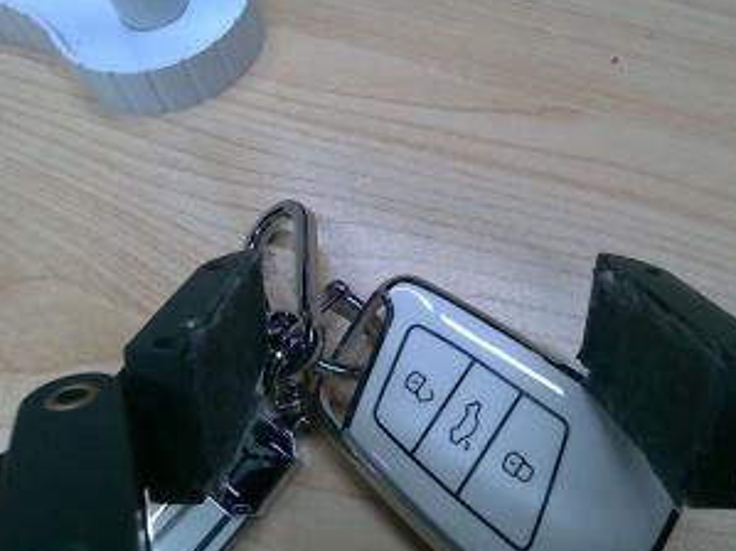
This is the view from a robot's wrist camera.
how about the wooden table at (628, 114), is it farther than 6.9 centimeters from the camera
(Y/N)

Y

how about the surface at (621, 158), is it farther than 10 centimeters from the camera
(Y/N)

Y

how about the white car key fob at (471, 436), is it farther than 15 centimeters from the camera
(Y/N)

N

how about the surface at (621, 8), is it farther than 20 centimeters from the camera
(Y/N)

N

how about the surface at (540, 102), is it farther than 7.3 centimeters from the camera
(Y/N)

Y

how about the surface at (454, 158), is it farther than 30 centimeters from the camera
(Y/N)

N

